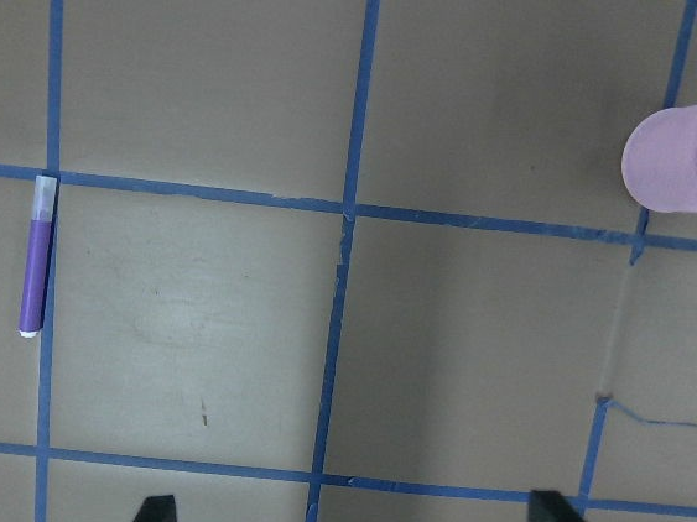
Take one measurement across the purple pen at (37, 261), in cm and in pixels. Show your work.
Physical span ≈ 13.2 cm
Endpoints: (29, 337), (46, 177)
Span in pixels = √((46 - 29)² + (337 - 177)²) = 161 px
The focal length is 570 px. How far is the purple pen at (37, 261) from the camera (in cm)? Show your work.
Distance from the camera = focal length × physical span / span in pixels = 570 × 13.2 / 161 = 46.7 cm
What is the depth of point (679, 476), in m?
0.514
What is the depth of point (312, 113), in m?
0.456
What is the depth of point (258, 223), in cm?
47.1
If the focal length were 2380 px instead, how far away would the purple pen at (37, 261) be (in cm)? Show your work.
Distance from the camera = focal length × physical span / span in pixels = 2380 × 13.2 / 161 = 195.1 cm
